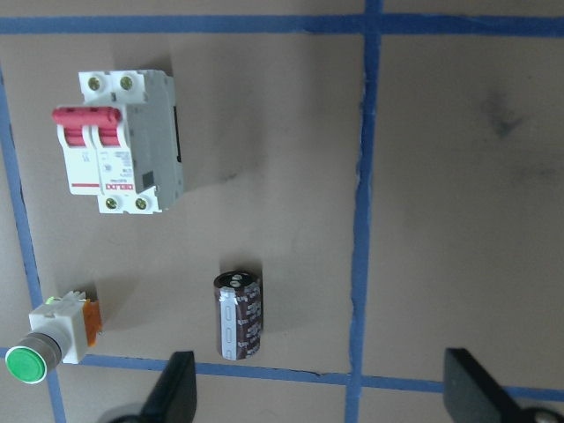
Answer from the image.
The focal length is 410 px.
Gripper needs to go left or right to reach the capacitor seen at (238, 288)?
left

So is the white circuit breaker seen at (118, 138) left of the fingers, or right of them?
left

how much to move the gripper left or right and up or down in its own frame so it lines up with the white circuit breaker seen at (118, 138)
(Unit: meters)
0.091 left, 0.089 up

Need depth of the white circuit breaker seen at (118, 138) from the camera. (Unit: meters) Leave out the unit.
0.194

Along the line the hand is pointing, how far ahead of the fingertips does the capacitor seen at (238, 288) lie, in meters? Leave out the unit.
0.097

